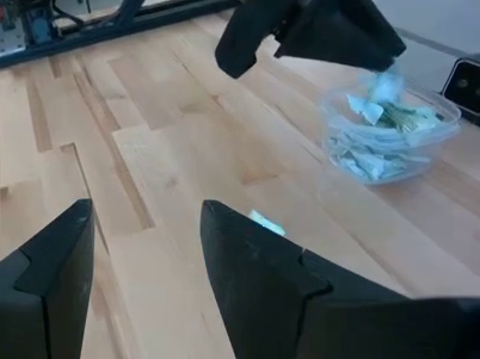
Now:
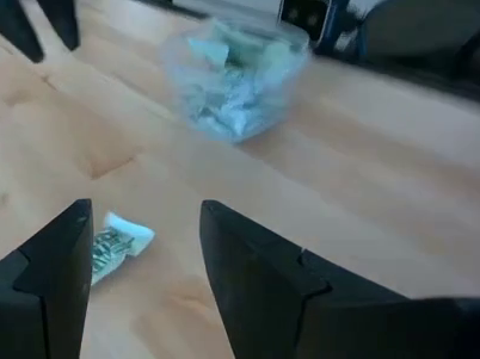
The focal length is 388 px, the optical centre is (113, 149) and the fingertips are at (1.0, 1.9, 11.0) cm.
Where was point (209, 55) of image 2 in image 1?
[364, 111]
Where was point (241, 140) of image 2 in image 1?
[377, 183]
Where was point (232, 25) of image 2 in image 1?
[392, 89]
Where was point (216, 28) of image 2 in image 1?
[376, 90]
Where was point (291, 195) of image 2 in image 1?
[411, 238]
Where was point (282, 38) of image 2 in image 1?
[436, 109]
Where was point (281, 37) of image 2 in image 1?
[435, 108]
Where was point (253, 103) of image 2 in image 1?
[394, 156]
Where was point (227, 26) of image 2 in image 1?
[387, 90]
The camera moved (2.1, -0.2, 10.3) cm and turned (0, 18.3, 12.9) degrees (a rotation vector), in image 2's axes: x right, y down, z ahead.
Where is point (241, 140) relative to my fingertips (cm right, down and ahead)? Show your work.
Same point in image 1: (377, 183)
Lens distortion: small, but the point shifts too little to triangulate reliably
Depth by eye ≈ 27.1 cm
Right of the camera = (x - centre x) * depth / focal length = (241 - 113) * 27.1 / 388 = 8.9 cm
Down from the camera = (y - centre y) * depth / focal length = (140 - 149) * 27.1 / 388 = -0.6 cm
Offset = (right, down, depth) - fingertips = (8.9, -0.6, 27.1) - (1.0, 1.9, 11.0) = (7.9, -2.5, 16.1) cm
Is that point where the fingertips would close? no
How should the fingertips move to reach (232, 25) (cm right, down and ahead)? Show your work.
Same point in image 1: (392, 89)
Lens distortion: small
With the camera's turn undone = (392, 89) rotated by (0, -18.3, -12.9) degrees = (219, 58)
Shift in y = 58 - 25 = 33 px
Pixels from centre = 58 - 149 = -91 px
Depth = (focal length * move down - pixels from centre * move ahead) / shift = (388 * (-0.2) - (-91) * 10.3) / 33 = (-77.6 - (-937.3)) / 33 = 859.7 / 33 = 26.1 cm
Right of the camera = (x - centre x) * depth / focal length = (232 - 113) * 26.1 / 388 = 8.0 cm
Down from the camera = (y - centre y) * depth / focal length = (25 - 149) * 26.1 / 388 = -8.3 cm
Offset = (right, down, depth) - fingertips = (8.0, -8.3, 26.1) - (1.0, 1.9, 11.0) = (7.0, -10.2, 15.1) cm
Is that point where the fingertips would close? no
